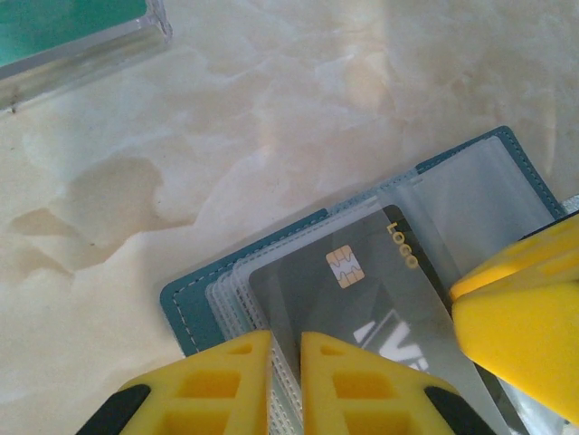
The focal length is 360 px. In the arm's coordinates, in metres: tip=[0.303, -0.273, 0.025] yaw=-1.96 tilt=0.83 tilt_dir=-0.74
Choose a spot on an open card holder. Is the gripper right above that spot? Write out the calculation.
Open card holder: pixel (195, 304)
Where the gripper would land: (284, 350)
Gap right in the picture ≈ -0.023 m
Gap up in the picture ≈ 0.012 m
Picture right, in the arm's axes = (cos(yaw), sin(yaw)) = (cos(-1.96), sin(-1.96)) = (-0.379, -0.925)
Picture up, in the arm's axes = (-sin(yaw), cos(yaw)) = (0.925, -0.379)
Move = gap right × picture right + gap up × picture up = -0.023 × (-0.379, -0.925) + 0.012 × (0.925, -0.379) = (0.020, 0.017) m
Target = tip + move = (0.303, -0.273) + (0.020, 0.017) = (0.323, -0.256) m
Distance to move = √(0.020² + 0.017²) = 0.026 m
Lined up (within 0.02 m)? 0.026 ≥ 0.02, so no
